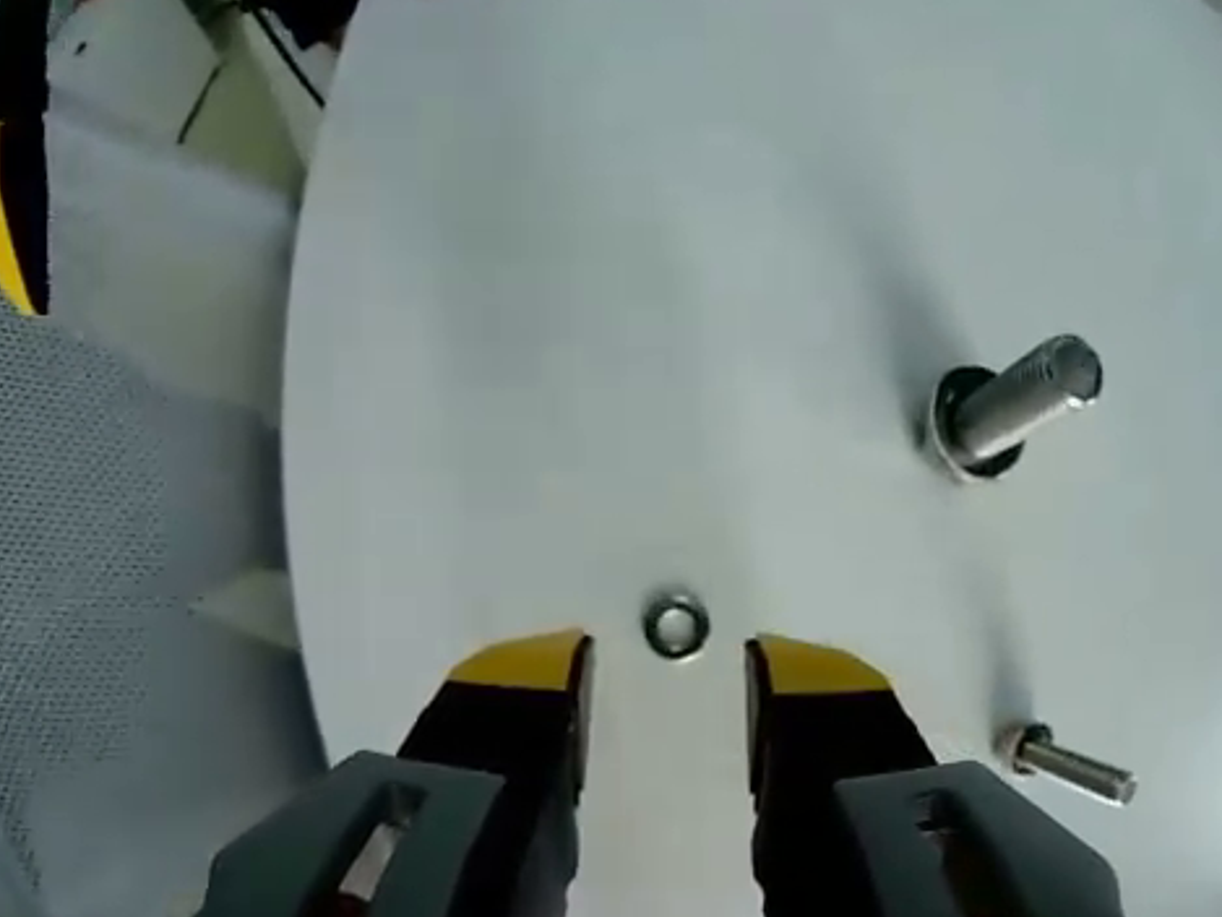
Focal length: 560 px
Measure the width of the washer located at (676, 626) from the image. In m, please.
0.019m
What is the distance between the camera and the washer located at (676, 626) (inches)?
5.8in
